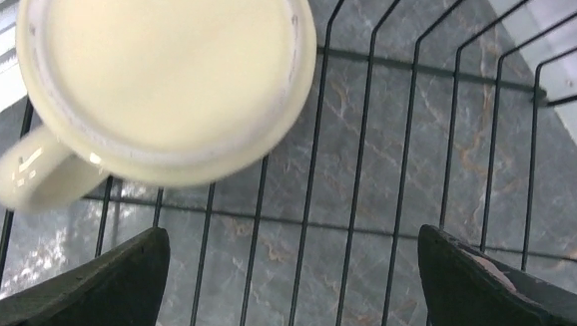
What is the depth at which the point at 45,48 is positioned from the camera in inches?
5.35

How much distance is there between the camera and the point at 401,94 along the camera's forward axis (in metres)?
0.266

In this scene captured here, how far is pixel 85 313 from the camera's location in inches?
3.52

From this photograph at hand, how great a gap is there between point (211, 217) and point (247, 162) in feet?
0.358

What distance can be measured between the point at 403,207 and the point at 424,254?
128 mm

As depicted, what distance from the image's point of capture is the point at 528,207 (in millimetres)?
279

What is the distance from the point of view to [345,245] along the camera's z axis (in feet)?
0.844

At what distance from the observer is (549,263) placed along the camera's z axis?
0.922 feet

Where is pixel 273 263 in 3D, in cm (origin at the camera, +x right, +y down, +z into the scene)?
(-0.9, 5.9, 25.0)

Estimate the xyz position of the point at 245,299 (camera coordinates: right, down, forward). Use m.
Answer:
(-0.025, 0.079, 0.245)

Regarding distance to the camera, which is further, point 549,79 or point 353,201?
point 549,79

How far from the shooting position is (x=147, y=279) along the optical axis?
0.412ft

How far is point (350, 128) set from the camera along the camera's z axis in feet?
0.853

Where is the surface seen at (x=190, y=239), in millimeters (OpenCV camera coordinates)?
(-55, 43, 242)

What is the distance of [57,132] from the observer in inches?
5.26

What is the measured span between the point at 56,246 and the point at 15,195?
0.099 metres

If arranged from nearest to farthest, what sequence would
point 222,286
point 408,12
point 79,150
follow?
point 79,150 < point 222,286 < point 408,12

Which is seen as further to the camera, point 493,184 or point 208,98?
point 493,184

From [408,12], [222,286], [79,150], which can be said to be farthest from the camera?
[408,12]

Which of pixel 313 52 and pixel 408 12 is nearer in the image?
pixel 313 52

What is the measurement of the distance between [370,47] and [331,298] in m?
0.153

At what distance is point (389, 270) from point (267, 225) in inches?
3.20

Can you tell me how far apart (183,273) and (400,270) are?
0.131 metres
